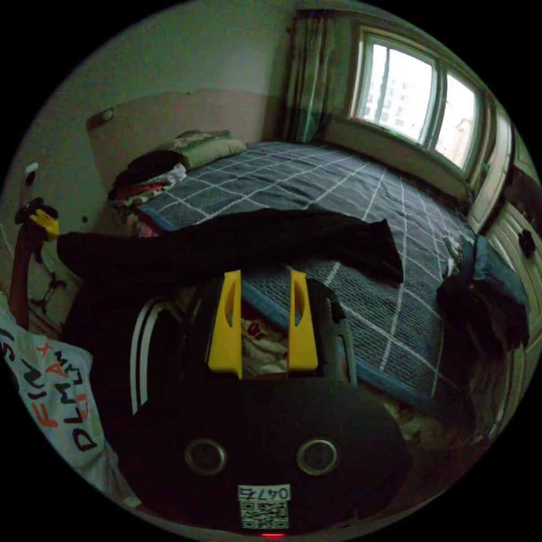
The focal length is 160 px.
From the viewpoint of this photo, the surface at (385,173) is 1.14 m away.
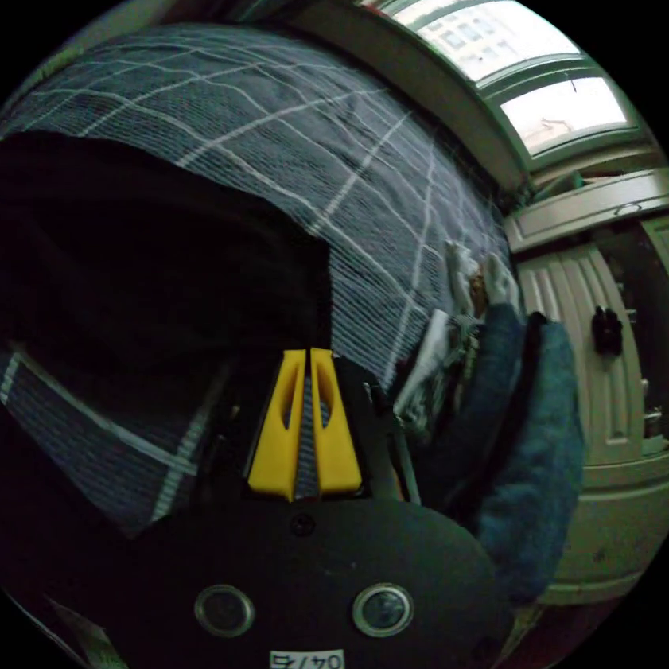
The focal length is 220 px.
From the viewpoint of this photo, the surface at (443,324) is 0.36 m away.
